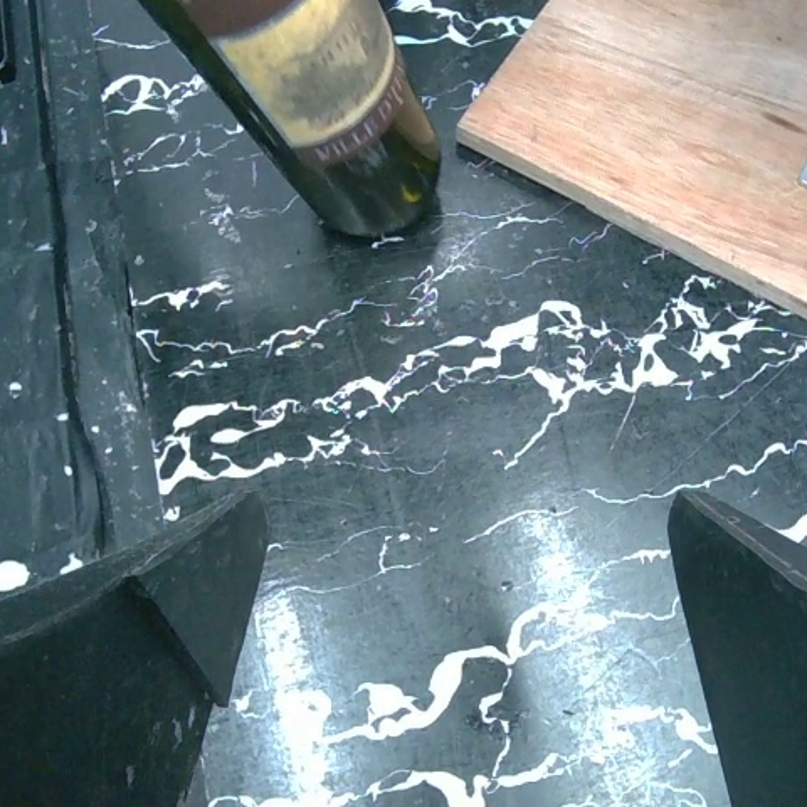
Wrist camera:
lateral correction for the wine bottle near (335, 101): Left
tool tip to the wine bottle near (335, 101) along axis: 20 cm
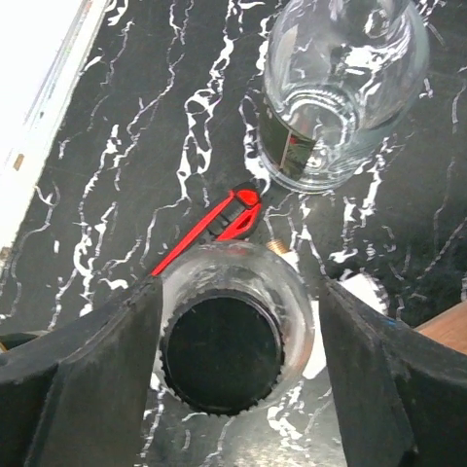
lateral correction for the red strip near (215, 224): Left
tool tip to the red strip near (215, 224) along axis: 14 cm
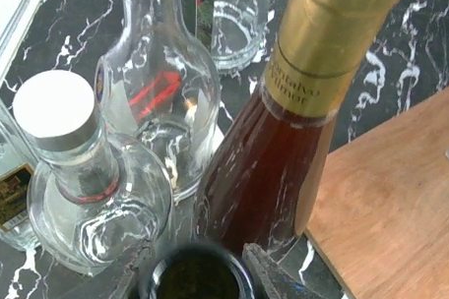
lateral correction for the amber bottle near (266, 167): Right
tool tip to the amber bottle near (266, 167) along axis: 5 cm
